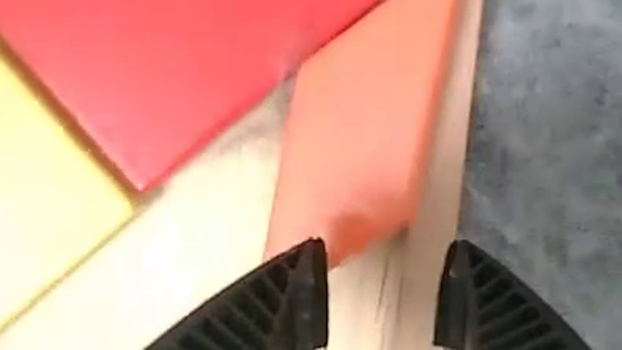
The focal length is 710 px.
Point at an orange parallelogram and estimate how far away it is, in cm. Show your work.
Position in the image: (370, 133)
Edges: (295, 91), (434, 123)
Apparent span = √((434 - 295)² + (123 - 91)²) = 143 px
True span ≈ 2.7 cm
Distance from the camera = focal length × true span / apparent span = 710 × 2.7 / 143 = 13.4 cm
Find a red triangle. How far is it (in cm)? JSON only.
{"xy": [161, 26], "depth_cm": 13.2}
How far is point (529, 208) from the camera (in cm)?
14.7
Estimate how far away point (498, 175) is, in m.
0.15
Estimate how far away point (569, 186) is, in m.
0.15
